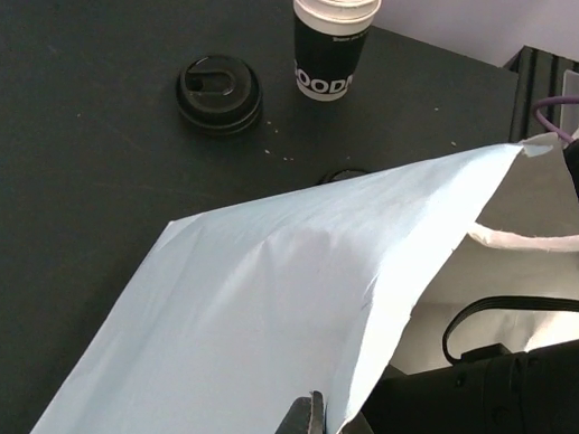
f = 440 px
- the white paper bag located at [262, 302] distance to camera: 155 millimeters
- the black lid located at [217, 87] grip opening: 82 millimeters
